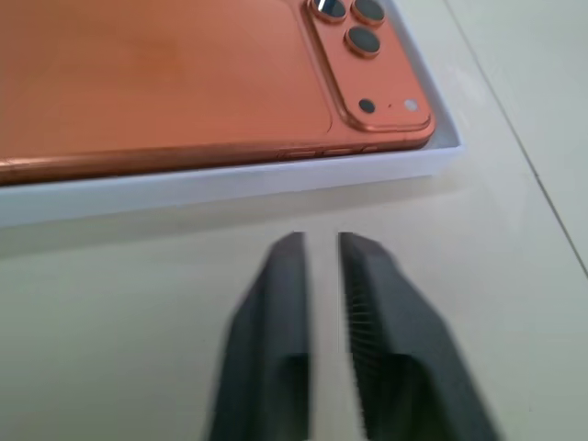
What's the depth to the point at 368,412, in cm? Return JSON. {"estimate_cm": 6.9}
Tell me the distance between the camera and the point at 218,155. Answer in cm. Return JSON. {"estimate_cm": 11.3}
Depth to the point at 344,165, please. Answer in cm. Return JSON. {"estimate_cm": 13.6}
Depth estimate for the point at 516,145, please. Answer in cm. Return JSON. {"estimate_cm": 19.9}
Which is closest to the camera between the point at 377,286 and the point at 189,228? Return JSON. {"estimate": "point at 377,286"}
